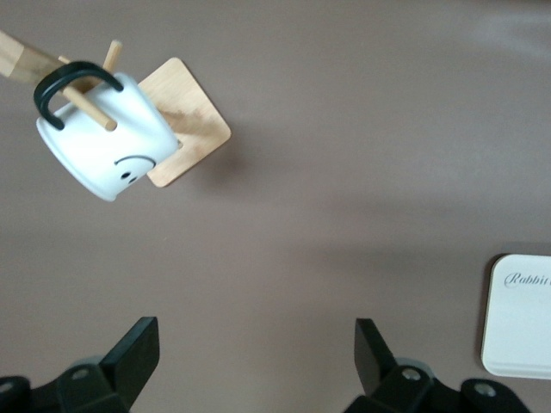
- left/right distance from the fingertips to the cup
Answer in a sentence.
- The sideways correction needed to align the end effector with the cup is 0.139 m to the left.
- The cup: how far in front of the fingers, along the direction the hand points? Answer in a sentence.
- Measured along the approach axis, the fingertips are short of the cup by 0.132 m.
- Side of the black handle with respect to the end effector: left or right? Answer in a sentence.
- The lateral correction needed for the black handle is to the left.
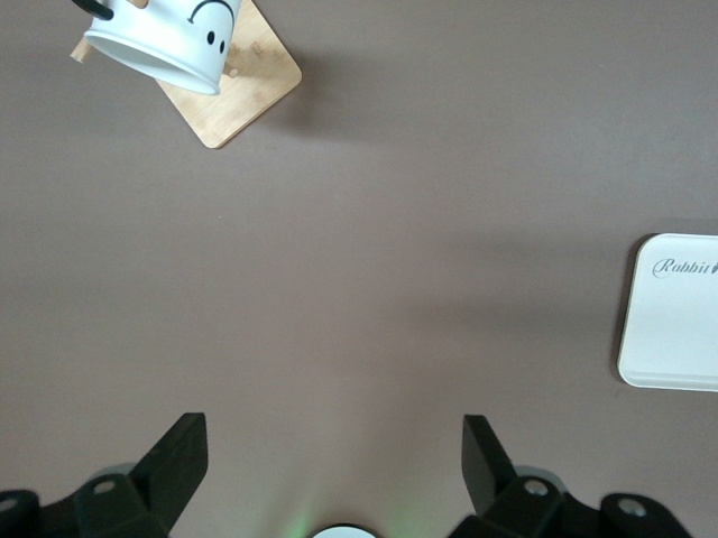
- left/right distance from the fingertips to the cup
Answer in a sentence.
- The sideways correction needed to align the end effector with the cup is 0.116 m to the left.
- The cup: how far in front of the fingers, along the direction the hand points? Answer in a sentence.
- Measured along the approach axis, the fingertips are short of the cup by 0.145 m.
